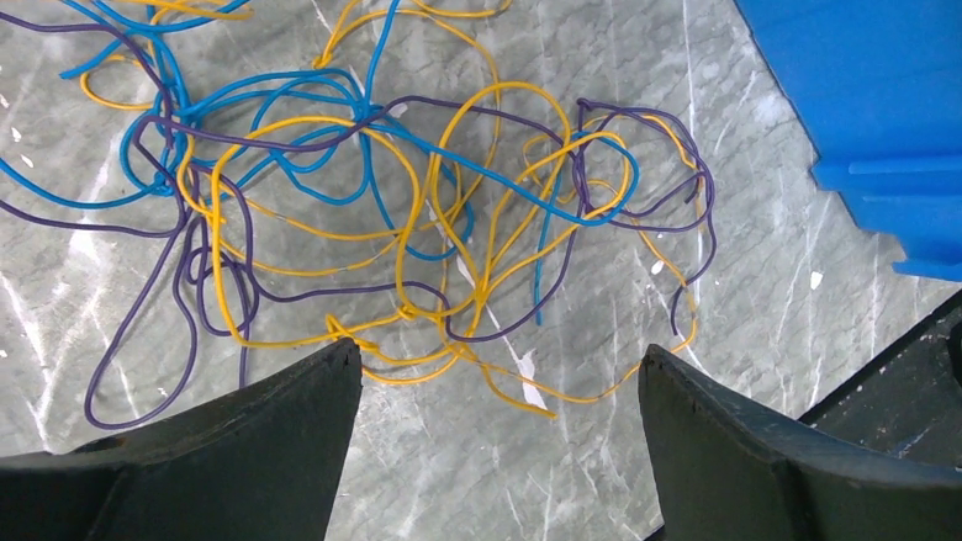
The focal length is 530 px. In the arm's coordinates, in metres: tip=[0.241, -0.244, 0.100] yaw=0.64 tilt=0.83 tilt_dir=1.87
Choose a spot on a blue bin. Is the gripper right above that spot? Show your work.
Blue bin: at (909, 67)
Where the gripper would land: (438, 307)
Offset right in the picture ≈ 0.171 m
Offset up in the picture ≈ 0.099 m
Picture right, in the arm's axes = (cos(yaw), sin(yaw)) = (cos(0.64), sin(0.64)) = (0.802, 0.597)
Picture up, in the arm's axes = (-sin(yaw), cos(yaw)) = (-0.597, 0.802)
Move = offset right × picture right + offset up × picture up = 0.171 × (0.802, 0.597) + 0.099 × (-0.597, 0.802) = (0.078, 0.181) m
Goal = tip + move = (0.241, -0.244) + (0.078, 0.181) = (0.319, -0.063) m
Distance to move = √(0.078² + 0.181²) = 0.197 m
Lined up (within 0.02 m)? 0.197 ≥ 0.02, so no
